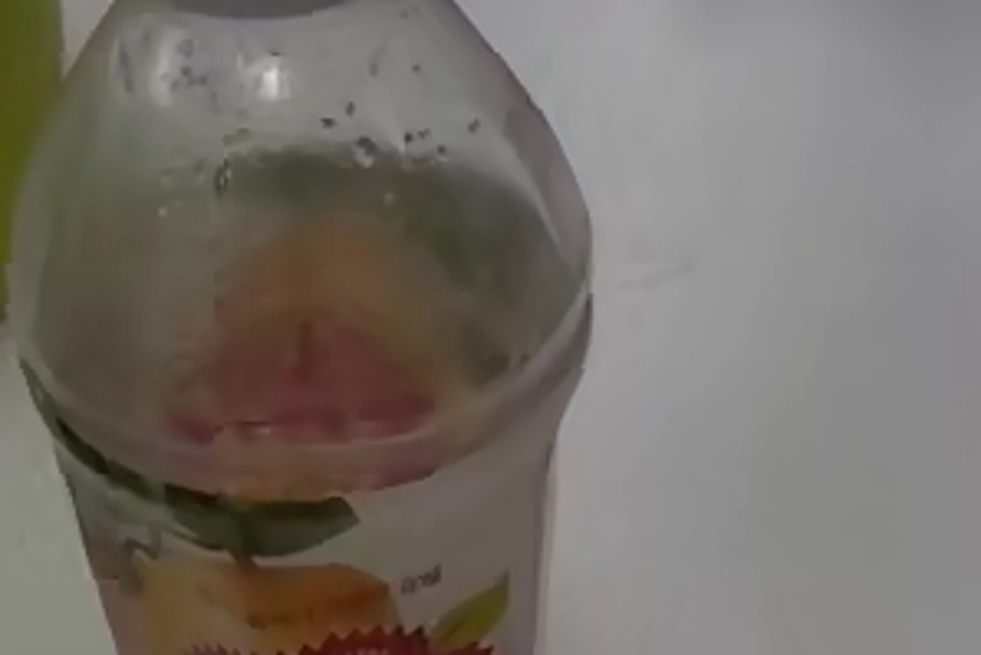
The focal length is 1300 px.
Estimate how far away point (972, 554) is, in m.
0.309
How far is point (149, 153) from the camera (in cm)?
12.4
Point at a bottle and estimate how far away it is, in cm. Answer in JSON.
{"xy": [304, 324], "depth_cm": 12.8}
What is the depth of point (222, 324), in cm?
12.8
